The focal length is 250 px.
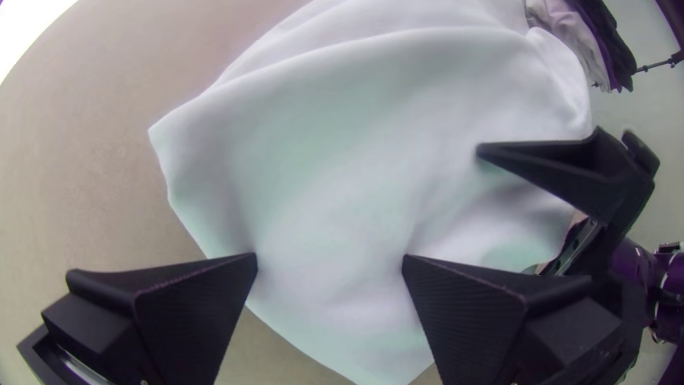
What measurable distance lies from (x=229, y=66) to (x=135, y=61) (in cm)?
6.5

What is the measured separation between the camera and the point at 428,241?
0.405 ft

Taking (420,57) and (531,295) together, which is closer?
(531,295)

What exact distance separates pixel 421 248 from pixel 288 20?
0.491 ft

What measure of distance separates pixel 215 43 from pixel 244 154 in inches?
3.12

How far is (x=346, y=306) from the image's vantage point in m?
0.117

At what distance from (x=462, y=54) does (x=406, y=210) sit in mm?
99

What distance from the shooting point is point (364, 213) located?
0.117 metres

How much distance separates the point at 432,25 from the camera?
0.400ft

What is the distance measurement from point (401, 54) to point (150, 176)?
0.143 meters

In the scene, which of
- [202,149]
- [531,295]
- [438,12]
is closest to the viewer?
[531,295]

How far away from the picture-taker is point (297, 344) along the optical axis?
117 mm

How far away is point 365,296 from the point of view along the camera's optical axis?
0.387ft

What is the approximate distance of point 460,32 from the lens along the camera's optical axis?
0.392 ft

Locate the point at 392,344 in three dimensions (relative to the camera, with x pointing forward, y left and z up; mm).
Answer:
(121, -29, -83)

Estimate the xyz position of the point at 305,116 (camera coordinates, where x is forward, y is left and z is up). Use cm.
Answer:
(11.1, 1.6, 3.5)

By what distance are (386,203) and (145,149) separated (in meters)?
0.128

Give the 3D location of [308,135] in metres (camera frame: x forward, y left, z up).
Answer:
(0.113, 0.015, 0.026)

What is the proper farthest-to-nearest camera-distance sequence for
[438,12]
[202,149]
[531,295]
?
[438,12] > [202,149] > [531,295]

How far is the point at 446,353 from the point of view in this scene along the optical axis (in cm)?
6.9

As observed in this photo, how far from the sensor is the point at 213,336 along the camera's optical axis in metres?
0.066

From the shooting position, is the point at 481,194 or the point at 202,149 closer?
the point at 202,149

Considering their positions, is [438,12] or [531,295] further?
[438,12]
